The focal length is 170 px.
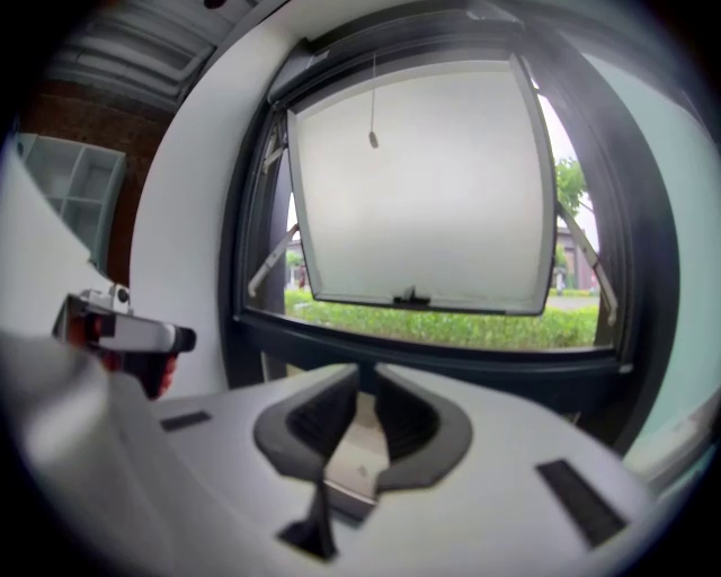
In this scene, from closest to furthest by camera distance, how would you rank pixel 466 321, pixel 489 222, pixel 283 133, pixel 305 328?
pixel 305 328 < pixel 489 222 < pixel 283 133 < pixel 466 321

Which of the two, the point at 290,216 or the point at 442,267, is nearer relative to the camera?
the point at 442,267

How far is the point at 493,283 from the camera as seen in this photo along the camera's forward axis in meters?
0.420

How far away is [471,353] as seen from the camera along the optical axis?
195 mm

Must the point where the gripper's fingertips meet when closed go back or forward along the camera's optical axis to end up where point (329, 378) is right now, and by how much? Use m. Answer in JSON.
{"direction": "back", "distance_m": 0.024}

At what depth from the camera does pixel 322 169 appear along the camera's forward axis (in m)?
0.529

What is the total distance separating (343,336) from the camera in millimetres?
278

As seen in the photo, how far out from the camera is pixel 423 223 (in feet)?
1.511

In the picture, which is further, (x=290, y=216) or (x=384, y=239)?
(x=290, y=216)

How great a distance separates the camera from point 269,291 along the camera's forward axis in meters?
0.559

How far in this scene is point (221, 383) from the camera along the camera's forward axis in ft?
1.300

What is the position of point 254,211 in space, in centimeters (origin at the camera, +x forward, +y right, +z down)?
(43.1, -33.0, -21.7)

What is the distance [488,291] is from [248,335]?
2.261 feet

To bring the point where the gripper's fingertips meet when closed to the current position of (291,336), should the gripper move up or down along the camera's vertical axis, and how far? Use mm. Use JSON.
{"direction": "down", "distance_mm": 48}

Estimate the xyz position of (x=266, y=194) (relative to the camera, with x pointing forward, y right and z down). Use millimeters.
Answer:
(489, -333, -303)

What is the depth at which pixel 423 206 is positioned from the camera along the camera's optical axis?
44.6cm

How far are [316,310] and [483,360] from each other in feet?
6.110

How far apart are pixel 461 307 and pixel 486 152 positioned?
1.440ft

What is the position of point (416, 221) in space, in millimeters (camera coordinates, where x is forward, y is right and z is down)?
(466, 149, -182)

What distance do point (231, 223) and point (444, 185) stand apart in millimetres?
616

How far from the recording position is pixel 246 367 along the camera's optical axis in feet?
1.479

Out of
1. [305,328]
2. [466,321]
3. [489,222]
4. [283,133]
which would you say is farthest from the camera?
[466,321]

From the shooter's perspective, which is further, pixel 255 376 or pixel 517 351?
pixel 255 376

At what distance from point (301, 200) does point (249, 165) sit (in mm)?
220

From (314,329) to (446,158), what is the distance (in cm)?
53.8

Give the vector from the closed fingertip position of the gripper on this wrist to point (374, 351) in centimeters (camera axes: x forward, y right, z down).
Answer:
(13.3, 2.1, 4.6)

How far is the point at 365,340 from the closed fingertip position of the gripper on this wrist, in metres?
0.159
